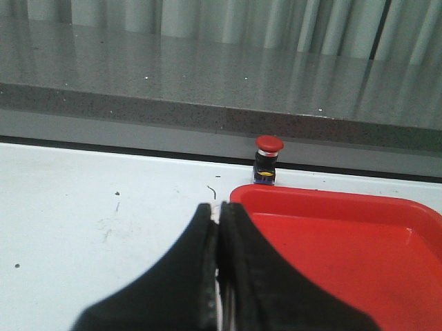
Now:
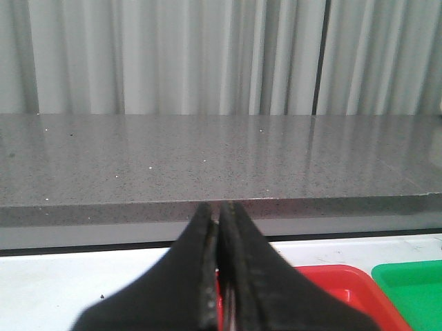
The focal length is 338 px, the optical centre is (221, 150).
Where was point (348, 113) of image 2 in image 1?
[411, 62]
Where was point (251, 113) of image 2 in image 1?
[299, 50]
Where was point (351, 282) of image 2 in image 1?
[416, 220]
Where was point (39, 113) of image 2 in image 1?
[71, 24]
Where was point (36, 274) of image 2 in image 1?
[48, 163]
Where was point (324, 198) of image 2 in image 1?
[390, 124]
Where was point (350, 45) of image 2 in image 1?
out of view
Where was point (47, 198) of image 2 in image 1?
[66, 84]
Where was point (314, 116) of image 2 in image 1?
[372, 60]
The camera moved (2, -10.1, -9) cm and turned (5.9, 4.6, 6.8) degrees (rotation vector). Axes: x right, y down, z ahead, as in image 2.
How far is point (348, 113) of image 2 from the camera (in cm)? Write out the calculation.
Same point in image 1: (411, 62)
Lens distortion: small
Corrected for the turn = (411, 62) rotated by (-5.9, -4.6, -6.8) degrees = (364, 82)
Parallax in y = 82 − 113 = -31 px
Pixels from centre = 82 − 150 = -68 px
Depth = (focal length × move down − pixels from centre × move ahead) ÷ parallax = (338 × (-10.1) − (-68) × (-9)) ÷ (-31) = (-3413.8 − 612) ÷ (-31) = -4025.8 ÷ (-31) = 129.9 cm
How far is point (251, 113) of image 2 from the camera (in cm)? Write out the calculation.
Same point in image 1: (299, 50)
Lens distortion: small
Corrected for the turn = (299, 50) rotated by (-5.9, -4.6, -6.8) degrees = (259, 81)
Parallax in y = 81 − 113 = -32 px
Pixels from centre = 81 − 150 = -69 px
Depth = (focal length × move down − pixels from centre × move ahead) ÷ parallax = (338 × (-10.1) − (-69) × (-9)) ÷ (-32) = (-3413.8 − 621) ÷ (-32) = -4034.8 ÷ (-32) = 126.1 cm
